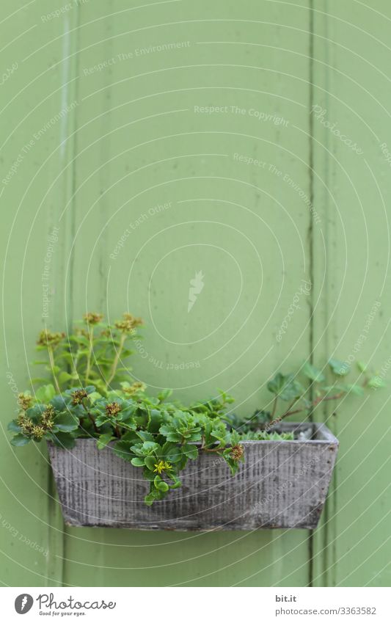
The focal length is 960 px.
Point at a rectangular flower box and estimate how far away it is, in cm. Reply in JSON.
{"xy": [202, 488], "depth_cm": 130.6}
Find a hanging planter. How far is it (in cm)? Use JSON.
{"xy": [176, 442], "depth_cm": 126.5}
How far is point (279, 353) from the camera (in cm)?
143.5
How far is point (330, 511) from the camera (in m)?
1.423
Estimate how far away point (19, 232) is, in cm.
145.3
